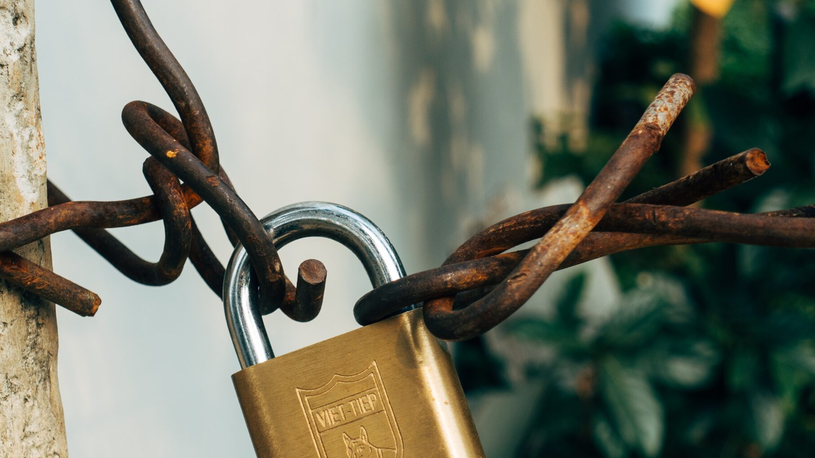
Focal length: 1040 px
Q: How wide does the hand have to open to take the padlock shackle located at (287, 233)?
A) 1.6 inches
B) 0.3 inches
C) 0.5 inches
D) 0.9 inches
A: A
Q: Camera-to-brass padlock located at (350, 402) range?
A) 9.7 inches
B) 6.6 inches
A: A
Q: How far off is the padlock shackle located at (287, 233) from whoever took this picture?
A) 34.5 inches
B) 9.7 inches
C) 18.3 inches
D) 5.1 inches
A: B
